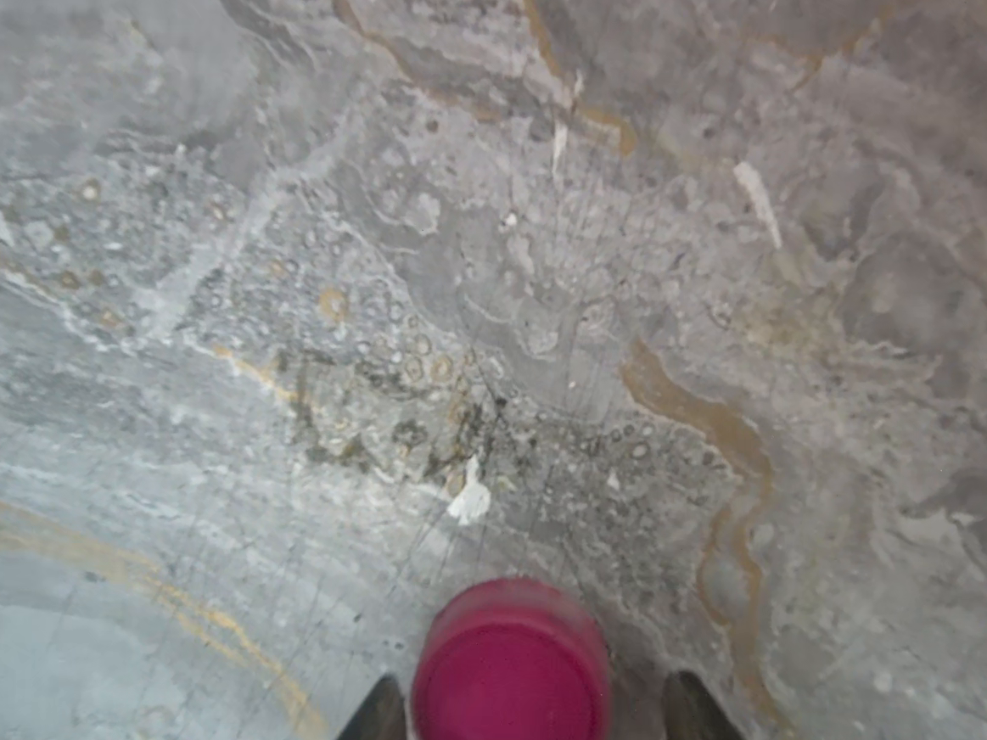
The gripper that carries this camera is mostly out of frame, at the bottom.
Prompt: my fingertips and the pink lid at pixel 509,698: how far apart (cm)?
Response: 1.6 cm

